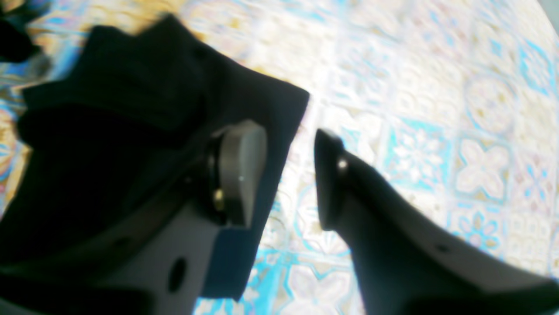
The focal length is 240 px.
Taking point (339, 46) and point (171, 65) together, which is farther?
point (339, 46)

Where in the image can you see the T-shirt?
[131, 131]

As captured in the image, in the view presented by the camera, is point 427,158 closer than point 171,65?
No

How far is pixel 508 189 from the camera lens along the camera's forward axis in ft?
1.00

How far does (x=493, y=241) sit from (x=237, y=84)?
356 millimetres

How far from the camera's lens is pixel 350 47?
0.29 m

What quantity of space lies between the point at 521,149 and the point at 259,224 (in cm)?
36.0

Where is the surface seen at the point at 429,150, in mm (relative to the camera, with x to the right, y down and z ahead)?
(183, -9, 291)

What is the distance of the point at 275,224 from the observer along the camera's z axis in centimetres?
24.8

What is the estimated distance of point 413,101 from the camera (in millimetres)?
297

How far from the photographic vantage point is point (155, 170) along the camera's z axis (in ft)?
0.69

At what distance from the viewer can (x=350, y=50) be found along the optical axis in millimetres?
290

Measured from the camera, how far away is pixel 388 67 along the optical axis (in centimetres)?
29.7

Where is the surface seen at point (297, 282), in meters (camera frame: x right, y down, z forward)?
(0.017, 0.127, 0.244)

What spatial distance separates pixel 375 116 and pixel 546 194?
26.3cm

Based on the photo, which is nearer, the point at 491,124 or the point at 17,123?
the point at 17,123

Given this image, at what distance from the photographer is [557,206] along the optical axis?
314mm

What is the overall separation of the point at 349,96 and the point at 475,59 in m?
0.20
